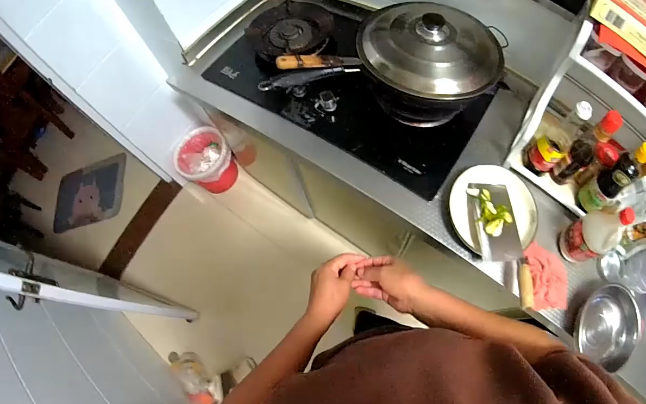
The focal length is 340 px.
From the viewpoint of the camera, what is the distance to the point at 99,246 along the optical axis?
1.655 metres

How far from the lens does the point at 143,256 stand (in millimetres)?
1667

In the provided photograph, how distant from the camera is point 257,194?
5.310ft

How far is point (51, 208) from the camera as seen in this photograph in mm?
1952

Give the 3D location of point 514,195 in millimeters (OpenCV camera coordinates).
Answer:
(412, -22, 639)

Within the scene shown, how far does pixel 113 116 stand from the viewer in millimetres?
1173

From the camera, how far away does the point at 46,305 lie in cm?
104.0

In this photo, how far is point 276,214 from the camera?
1.582 m

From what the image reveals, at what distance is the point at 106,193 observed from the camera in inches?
72.09

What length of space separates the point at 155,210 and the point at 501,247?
1.733 meters

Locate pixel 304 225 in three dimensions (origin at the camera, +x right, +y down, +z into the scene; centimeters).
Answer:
(-8.5, 10.8, 153.9)

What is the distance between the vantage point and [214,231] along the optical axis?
168.2 cm

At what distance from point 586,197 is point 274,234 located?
131.2 cm

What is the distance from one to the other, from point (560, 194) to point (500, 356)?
585 millimetres

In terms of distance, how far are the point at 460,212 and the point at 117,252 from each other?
1822 millimetres

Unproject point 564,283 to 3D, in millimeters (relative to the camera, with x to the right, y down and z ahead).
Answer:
(524, 160, 570)

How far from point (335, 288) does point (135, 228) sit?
5.347ft
